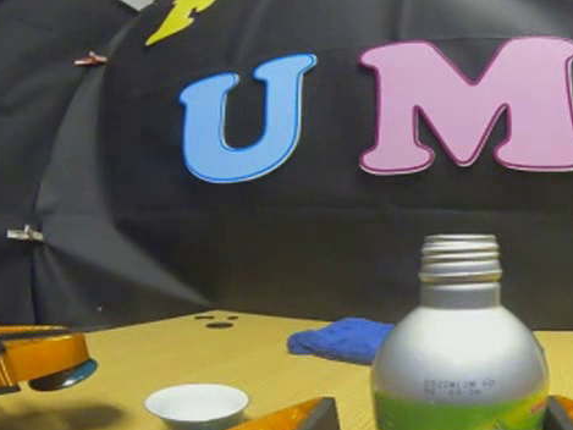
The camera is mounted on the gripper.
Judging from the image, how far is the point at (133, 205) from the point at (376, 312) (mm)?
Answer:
627 mm or so.
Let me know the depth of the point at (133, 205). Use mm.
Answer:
895 mm or so.
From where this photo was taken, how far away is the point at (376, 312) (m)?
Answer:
About 0.637 m from the camera.
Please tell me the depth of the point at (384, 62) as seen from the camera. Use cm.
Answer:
About 60.2 cm from the camera.
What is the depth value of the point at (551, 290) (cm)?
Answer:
Close to 49.0 cm.
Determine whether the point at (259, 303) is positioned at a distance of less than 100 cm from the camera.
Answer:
yep
